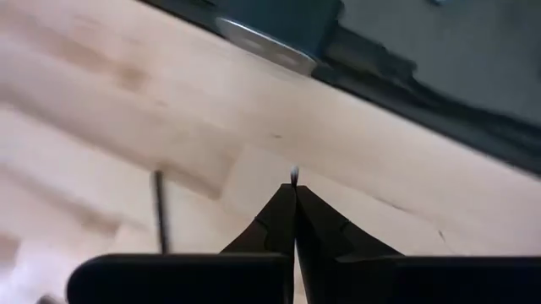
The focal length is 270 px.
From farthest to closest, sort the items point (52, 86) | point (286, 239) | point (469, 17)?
point (52, 86) > point (469, 17) > point (286, 239)

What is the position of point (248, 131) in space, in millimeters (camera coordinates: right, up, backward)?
(-14, 14, -166)

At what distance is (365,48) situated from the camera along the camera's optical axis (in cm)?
15.1

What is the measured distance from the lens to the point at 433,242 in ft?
0.564

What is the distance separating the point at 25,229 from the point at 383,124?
251mm

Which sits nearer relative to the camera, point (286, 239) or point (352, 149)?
point (286, 239)

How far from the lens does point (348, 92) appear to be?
157 mm

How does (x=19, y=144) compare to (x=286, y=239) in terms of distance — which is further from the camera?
(x=19, y=144)

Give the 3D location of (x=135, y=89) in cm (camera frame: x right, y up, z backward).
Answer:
(-8.3, 3.9, -16.6)

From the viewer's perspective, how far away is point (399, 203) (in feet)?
0.552

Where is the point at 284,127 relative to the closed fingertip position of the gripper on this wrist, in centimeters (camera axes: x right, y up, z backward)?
(-0.3, 3.5, -5.4)

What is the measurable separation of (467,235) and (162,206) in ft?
0.641

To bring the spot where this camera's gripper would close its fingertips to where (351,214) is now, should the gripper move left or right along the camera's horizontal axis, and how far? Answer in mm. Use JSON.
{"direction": "right", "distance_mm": 39}

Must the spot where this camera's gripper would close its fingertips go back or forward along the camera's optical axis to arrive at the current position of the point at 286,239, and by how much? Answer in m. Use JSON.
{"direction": "back", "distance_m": 0.045}

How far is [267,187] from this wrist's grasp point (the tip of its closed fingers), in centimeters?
6.3

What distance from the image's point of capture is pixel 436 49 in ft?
0.491

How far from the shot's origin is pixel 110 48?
163 millimetres

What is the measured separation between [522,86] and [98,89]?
0.247m

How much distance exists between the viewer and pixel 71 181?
18.1 cm

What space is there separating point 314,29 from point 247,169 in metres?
0.090

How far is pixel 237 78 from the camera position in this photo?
161 mm

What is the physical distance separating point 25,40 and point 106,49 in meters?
0.051

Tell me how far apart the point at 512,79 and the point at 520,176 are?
57 millimetres

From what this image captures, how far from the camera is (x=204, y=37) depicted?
0.158 m

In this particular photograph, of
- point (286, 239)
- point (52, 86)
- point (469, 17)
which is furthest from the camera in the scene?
point (52, 86)

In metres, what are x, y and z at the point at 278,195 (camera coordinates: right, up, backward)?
(0.002, -0.014, -0.095)
